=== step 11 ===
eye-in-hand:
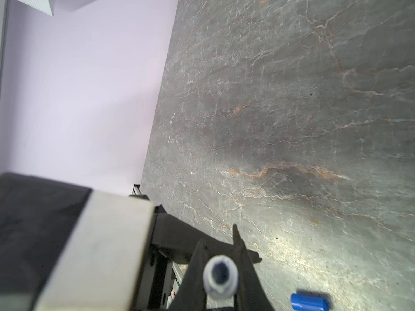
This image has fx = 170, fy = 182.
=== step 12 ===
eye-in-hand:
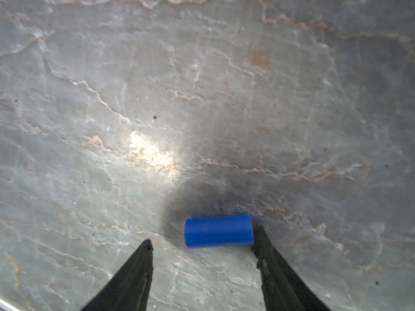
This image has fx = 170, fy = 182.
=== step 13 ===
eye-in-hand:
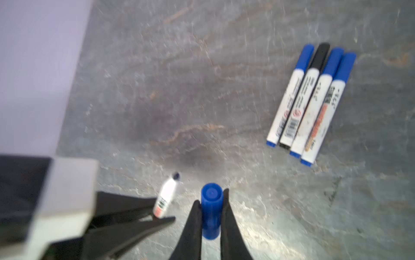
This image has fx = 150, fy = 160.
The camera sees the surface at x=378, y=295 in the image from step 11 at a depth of 0.14m.
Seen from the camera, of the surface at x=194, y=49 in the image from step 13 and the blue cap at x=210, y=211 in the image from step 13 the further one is the surface at x=194, y=49 in the image from step 13.
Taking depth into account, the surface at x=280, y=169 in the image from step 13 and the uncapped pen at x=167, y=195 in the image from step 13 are 0.15m apart.
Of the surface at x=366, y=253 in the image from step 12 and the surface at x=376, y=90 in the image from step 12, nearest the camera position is the surface at x=376, y=90 in the image from step 12.
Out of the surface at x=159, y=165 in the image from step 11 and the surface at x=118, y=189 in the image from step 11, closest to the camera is the surface at x=159, y=165 in the image from step 11.
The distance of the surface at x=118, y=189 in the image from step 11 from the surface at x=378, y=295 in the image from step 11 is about 0.73m.
